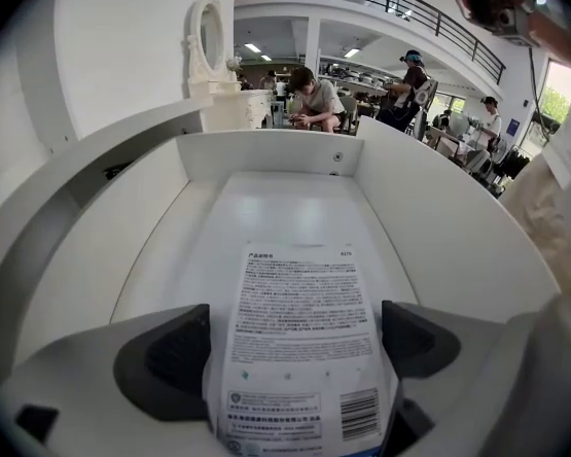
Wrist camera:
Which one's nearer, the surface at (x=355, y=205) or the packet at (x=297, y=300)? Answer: the packet at (x=297, y=300)
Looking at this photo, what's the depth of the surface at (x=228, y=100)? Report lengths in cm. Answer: 71.5 centimeters
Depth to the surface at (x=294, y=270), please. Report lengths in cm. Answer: 11.3 centimeters
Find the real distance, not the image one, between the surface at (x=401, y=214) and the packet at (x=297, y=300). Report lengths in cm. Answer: 12.8 centimeters
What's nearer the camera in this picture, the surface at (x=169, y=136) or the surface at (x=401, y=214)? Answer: the surface at (x=401, y=214)
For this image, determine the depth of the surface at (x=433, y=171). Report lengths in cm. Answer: 8.8 centimeters
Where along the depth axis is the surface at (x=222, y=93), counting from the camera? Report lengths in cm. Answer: 69.4 centimeters
